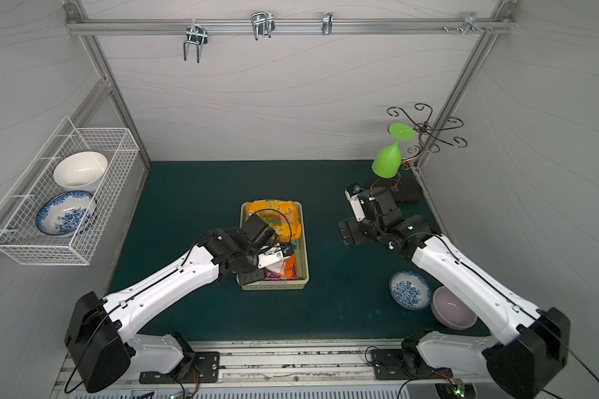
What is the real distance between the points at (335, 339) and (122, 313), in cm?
60.0
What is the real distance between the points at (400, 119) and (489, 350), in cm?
68.3
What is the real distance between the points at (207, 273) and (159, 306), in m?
0.09
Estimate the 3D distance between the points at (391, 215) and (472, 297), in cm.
19.7
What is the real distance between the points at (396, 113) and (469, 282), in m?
0.62
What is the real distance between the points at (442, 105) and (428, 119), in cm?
20.8
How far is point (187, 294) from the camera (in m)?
0.51
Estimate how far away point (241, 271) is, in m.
0.57
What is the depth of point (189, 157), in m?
1.24
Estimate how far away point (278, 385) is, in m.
0.73
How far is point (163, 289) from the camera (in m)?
0.46
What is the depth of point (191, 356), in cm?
67.5
